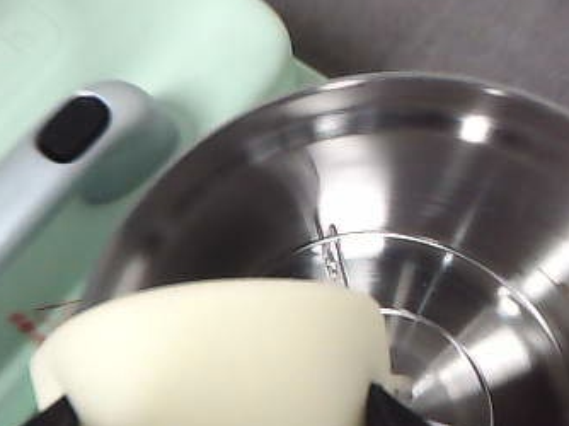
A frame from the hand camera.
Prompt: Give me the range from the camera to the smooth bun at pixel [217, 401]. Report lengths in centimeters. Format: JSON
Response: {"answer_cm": 11}

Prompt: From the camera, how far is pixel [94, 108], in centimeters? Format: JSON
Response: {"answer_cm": 22}

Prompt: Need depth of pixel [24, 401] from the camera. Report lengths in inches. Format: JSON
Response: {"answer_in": 9}

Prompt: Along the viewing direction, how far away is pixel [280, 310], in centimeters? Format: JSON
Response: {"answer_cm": 11}

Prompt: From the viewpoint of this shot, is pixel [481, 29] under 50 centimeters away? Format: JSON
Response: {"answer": true}

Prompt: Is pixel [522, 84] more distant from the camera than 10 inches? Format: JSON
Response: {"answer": true}

